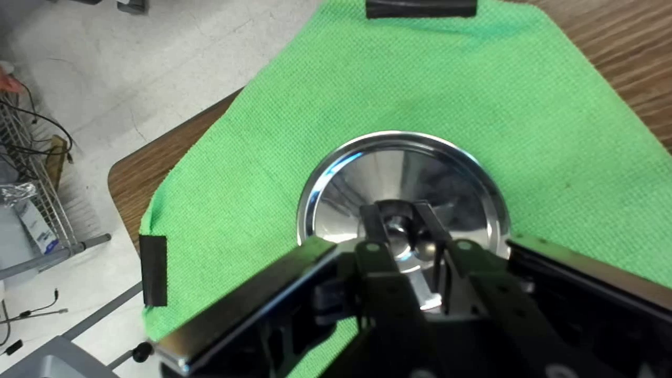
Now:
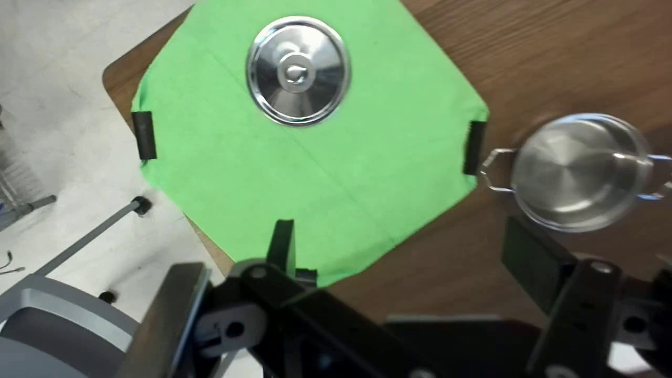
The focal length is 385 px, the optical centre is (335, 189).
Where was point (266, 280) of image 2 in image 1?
on the gripper
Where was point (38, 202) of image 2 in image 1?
[92, 241]
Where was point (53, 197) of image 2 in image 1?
[108, 236]
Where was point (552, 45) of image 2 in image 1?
out of view
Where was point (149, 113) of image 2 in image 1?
[163, 239]
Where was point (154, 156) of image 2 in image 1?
[163, 302]
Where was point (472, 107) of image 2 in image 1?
out of view
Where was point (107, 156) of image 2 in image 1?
hidden
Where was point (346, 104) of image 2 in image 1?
hidden
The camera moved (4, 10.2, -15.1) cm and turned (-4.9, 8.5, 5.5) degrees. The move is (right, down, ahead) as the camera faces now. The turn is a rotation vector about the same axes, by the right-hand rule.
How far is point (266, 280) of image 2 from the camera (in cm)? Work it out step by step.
In image 1: it moves with the camera, so can't triangulate
Depth ≈ 11.0 cm
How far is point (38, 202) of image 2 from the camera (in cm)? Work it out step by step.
In image 1: (92, 241)
Lens distortion: small
Corrected for the turn = (92, 241) rotated by (4.9, -8.5, -5.5) degrees = (12, 240)
Parallax in y = 240 − 202 = 38 px
Pixels from centre = 240 − 189 = 51 px
Depth = (focal length × move down − pixels from centre × move ahead) / parallax = (385 × 10.2 − 51 × (-15.1)) / 38 = (3927 − (-770.1)) / 38 = 4697.1 / 38 = 123.6 cm
